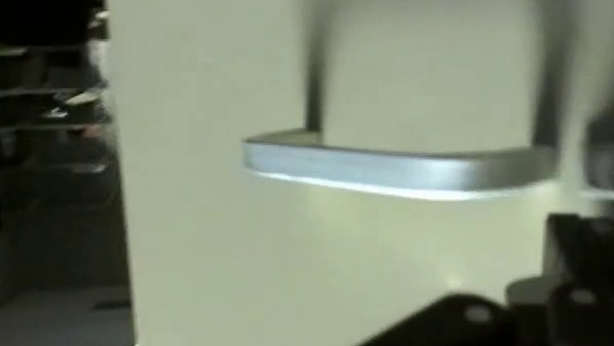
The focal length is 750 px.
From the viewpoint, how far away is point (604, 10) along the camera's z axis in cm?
20.5

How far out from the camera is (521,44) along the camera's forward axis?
22.7 cm

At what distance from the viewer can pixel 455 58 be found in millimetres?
246

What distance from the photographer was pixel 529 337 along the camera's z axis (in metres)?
0.12

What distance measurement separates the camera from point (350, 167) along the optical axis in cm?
21.4

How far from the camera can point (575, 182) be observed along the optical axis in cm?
21.5

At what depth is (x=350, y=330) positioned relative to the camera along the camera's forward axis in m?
0.29

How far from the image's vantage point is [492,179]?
19.4 centimetres
